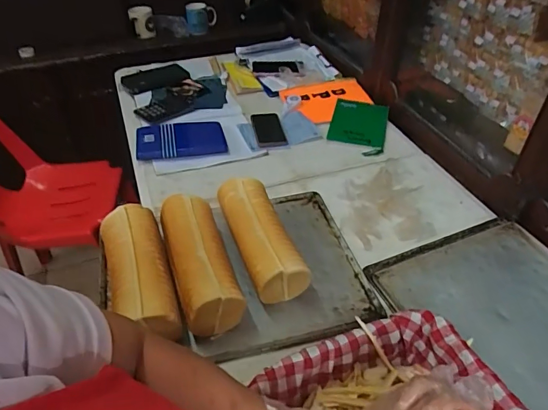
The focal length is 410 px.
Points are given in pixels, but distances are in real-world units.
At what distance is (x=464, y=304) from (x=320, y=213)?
12.23 inches

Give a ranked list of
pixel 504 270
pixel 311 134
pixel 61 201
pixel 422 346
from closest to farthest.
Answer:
pixel 422 346 → pixel 504 270 → pixel 311 134 → pixel 61 201

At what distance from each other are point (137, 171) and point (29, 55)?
2.369ft

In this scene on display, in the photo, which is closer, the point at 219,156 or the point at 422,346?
the point at 422,346

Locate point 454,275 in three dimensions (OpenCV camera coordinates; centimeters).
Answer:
(32.0, 12.5, 73.4)

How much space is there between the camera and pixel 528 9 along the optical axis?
0.792 metres

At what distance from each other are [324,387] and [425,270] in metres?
0.311

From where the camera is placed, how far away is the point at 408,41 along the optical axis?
1.190 m

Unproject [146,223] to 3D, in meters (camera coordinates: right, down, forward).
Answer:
(-0.211, 0.032, 0.688)

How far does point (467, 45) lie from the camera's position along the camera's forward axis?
3.156ft

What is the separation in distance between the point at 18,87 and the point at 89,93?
20.8cm

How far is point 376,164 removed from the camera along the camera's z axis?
38.08 inches

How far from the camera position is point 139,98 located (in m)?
1.111

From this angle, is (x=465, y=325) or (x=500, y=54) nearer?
(x=465, y=325)

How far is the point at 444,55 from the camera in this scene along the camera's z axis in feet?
3.414

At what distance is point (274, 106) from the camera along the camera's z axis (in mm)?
1124

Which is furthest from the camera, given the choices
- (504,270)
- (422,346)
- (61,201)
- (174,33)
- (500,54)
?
(174,33)

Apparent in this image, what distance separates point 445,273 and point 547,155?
285mm

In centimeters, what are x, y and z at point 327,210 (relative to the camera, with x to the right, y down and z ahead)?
(11.0, 1.2, 84.3)

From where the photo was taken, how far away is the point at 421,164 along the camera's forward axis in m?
0.977

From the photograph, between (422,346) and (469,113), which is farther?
(469,113)

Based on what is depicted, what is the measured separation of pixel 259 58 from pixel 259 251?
86.6 cm

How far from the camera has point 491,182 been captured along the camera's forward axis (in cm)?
87.4
